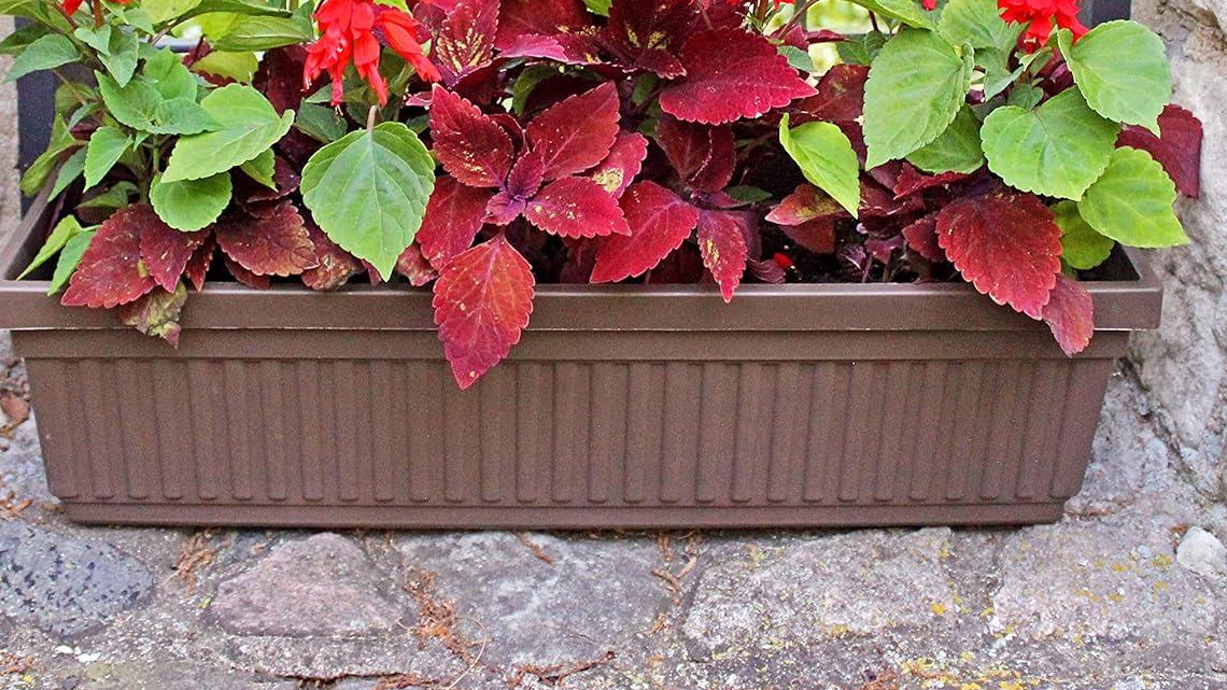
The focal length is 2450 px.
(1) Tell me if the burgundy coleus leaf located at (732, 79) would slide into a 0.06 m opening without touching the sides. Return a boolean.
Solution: True
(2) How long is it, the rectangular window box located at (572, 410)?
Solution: Maybe 0.57 m.
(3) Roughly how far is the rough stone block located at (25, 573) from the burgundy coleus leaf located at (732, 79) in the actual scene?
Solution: I'd say 0.46 m.
